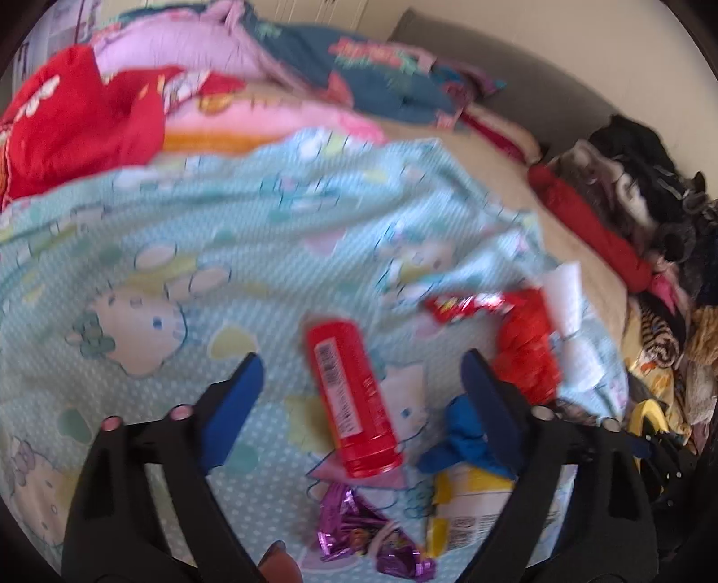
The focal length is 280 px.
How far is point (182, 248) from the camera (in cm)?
18.6
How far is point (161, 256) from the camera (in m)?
0.17
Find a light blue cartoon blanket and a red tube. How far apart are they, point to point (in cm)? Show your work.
Light blue cartoon blanket: pixel (189, 250), depth ≈ 18.8 cm
Red tube: pixel (352, 398), depth ≈ 14.2 cm
Offset across the image ≈ 15.8 cm
Depth offset = 18.8 - 14.2 = 4.6 cm
Distance = √(offset across the image² + depth offset²) = √(15.8² + 4.6²) = 16.5 cm
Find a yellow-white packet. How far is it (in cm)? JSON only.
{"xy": [471, 506], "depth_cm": 11.1}
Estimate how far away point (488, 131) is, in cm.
99.2
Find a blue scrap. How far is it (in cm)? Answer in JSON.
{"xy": [462, 441], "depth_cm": 13.9}
